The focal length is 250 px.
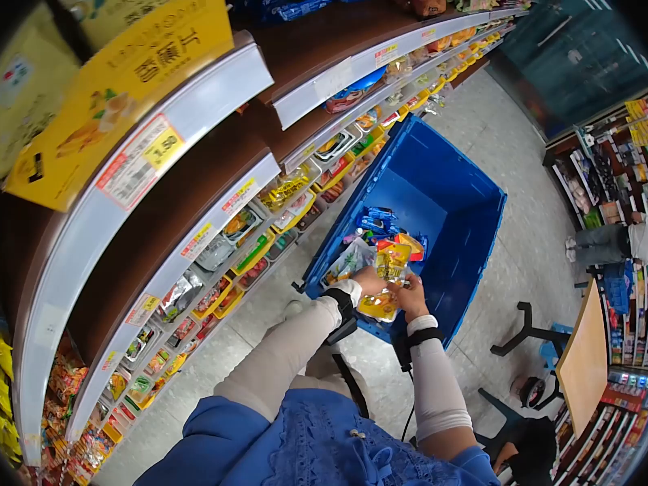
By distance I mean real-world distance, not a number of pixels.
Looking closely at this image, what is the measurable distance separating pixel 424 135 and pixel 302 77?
547 millimetres

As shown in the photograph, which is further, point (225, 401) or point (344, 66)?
point (344, 66)

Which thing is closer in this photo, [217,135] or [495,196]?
[217,135]

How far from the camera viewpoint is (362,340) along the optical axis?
123.8 centimetres

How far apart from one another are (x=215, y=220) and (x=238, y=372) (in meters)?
0.21

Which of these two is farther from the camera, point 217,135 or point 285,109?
point 217,135

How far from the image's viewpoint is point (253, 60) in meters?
0.15

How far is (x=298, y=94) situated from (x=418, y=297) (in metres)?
0.42

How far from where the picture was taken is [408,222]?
2.877 ft

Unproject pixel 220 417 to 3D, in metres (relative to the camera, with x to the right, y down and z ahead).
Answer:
(-0.094, 0.157, 0.169)

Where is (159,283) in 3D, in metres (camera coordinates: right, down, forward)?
(-0.243, 0.058, 0.305)

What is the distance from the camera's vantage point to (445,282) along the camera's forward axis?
79.0 cm

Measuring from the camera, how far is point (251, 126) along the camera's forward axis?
369mm

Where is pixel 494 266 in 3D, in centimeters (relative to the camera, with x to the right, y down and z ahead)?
(115.8, 14.7, 139.8)

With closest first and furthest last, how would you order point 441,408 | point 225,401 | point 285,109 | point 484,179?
point 225,401
point 285,109
point 441,408
point 484,179

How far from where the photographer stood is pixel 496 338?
133.8 centimetres

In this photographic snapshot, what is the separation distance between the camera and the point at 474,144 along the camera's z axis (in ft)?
4.83

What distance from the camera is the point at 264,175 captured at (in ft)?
1.16

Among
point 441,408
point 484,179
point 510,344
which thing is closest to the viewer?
point 441,408

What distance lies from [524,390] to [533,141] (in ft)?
6.94

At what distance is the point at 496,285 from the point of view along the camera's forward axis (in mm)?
1406

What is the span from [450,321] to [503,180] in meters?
1.39

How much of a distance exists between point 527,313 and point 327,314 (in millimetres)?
1735
